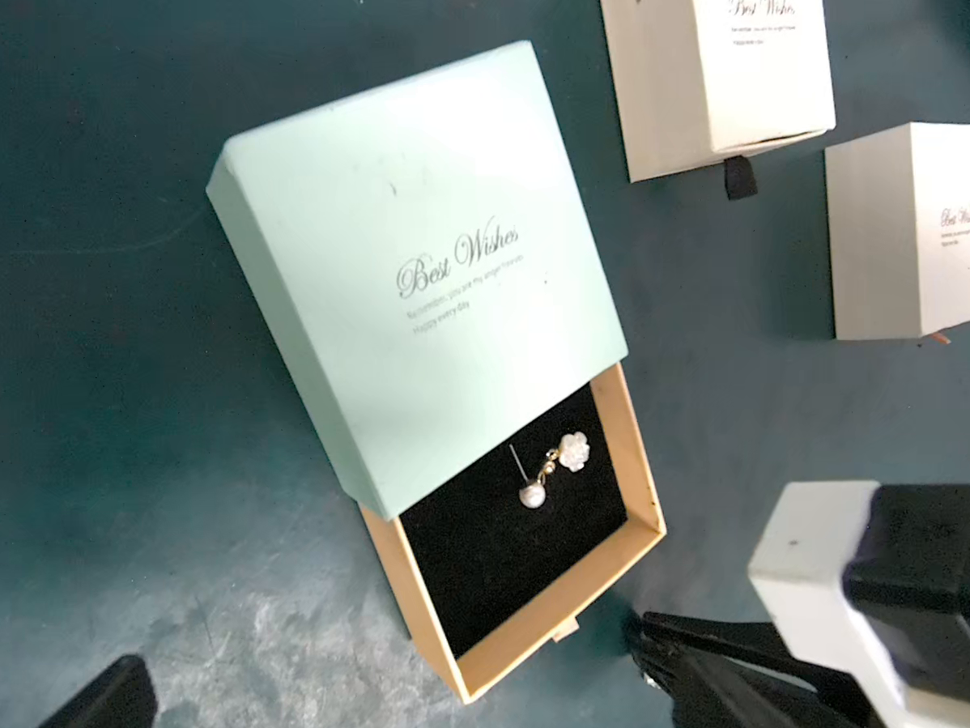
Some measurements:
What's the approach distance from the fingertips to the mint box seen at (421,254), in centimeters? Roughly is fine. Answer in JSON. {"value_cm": 7}
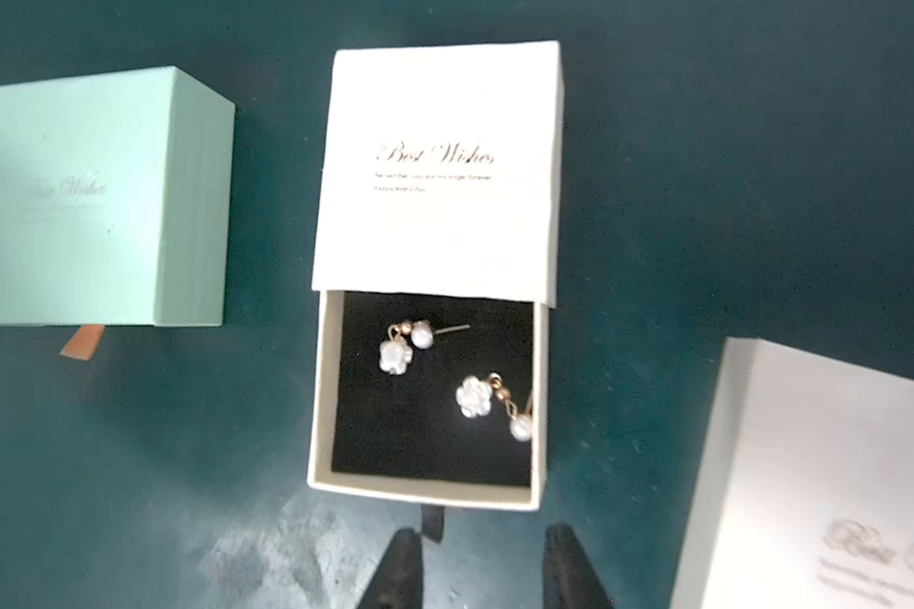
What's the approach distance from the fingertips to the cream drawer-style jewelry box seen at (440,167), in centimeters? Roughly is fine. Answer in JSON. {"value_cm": 11}
